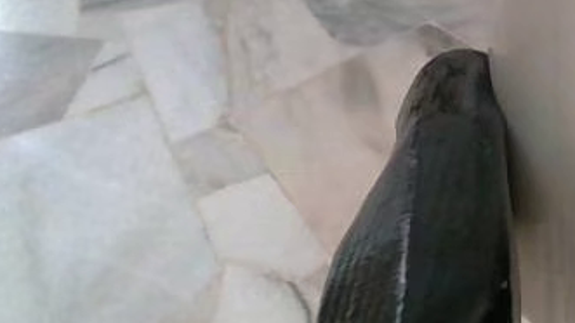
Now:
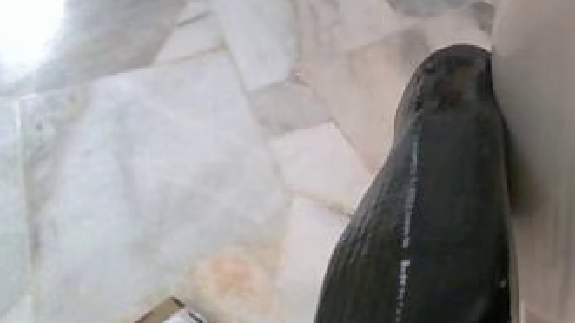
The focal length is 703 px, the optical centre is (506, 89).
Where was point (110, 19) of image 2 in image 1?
[13, 68]
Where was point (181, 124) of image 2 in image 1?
[96, 187]
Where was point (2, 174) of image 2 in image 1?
out of view
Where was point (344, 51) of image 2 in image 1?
[279, 90]
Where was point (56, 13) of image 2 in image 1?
out of view
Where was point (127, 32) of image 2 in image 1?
[34, 81]
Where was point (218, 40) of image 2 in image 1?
[137, 86]
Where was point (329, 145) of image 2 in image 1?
[264, 201]
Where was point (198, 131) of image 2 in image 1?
[116, 194]
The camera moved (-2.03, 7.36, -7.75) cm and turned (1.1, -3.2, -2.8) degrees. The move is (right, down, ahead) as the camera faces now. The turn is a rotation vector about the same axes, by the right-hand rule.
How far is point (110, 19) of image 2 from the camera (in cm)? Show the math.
In image 1: (13, 68)
Lens distortion: small
With the camera's turn undone = (13, 68) rotated by (-1.1, 3.2, 2.8) degrees = (71, 60)
Shift in y = 60 − 19 = 41 px
Pixels from centre = 60 − 89 = -29 px
Depth = (focal length × move down − pixels from centre × move ahead) ÷ shift = (703 × 7.36 − (-29) × (-7.75)) ÷ 41 = (5174.08 − 224.75) ÷ 41 = 4949.33 ÷ 41 = 120.7 cm
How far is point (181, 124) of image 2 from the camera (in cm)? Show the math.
In image 1: (96, 187)
Lens distortion: small
With the camera's turn undone = (96, 187) rotated by (-1.1, 3.2, 2.8) degrees = (142, 179)
Shift in y = 179 − 124 = 55 px
Pixels from centre = 179 − 89 = 90 px
Depth = (focal length × move down − pixels from centre × move ahead) ÷ shift = (703 × 7.36 − 90 × (-7.75)) ÷ 55 = (5174.08 − (-697.5)) ÷ 55 = 5871.58 ÷ 55 = 106.8 cm
